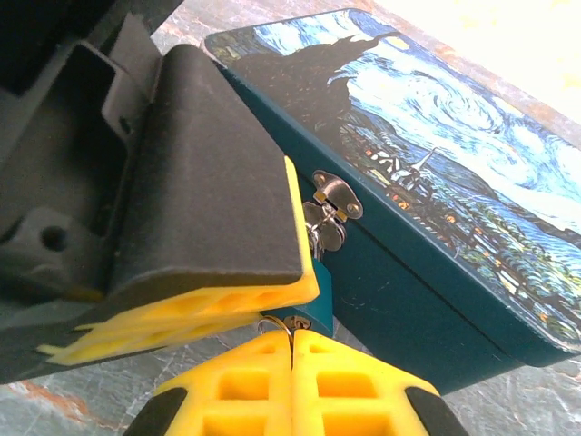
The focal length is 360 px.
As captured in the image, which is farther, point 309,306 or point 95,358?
point 309,306

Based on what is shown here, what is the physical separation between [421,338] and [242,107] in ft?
0.343

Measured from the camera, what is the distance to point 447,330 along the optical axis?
0.120 meters

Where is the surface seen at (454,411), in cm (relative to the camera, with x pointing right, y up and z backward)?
(7.1, -8.6, -15.5)

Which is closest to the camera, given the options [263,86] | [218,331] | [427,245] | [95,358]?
[95,358]

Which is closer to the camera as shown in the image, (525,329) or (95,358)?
(95,358)

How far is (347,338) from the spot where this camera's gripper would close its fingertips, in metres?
0.075

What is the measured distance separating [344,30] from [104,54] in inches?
6.35

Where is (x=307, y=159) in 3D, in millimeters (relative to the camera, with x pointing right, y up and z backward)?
(5, 20, -125)

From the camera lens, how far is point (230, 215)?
56 mm

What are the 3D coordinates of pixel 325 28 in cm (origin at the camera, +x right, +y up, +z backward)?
(1.6, 9.6, -18.1)

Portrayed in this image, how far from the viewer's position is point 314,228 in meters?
0.132

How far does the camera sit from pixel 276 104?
128 millimetres

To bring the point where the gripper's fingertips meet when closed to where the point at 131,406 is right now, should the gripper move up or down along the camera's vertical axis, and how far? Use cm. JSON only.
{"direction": "down", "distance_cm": 3.2}

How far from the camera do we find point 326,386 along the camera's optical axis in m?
0.072

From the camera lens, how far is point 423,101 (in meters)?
0.161

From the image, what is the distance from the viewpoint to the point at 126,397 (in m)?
0.124

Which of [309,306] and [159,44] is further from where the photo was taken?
[159,44]

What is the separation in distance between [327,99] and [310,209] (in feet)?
0.148

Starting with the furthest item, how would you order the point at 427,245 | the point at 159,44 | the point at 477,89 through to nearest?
1. the point at 159,44
2. the point at 477,89
3. the point at 427,245

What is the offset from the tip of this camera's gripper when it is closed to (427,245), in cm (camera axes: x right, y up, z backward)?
(4.1, 2.6, -1.7)

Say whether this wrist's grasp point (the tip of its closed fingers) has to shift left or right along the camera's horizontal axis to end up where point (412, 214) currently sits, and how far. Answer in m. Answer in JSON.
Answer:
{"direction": "right", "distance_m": 0.038}

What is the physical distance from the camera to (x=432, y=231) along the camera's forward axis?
112 mm

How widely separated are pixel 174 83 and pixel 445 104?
0.139 m

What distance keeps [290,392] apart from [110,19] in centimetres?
7.0

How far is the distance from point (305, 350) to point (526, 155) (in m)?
0.141

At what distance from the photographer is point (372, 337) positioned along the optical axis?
15.2 cm
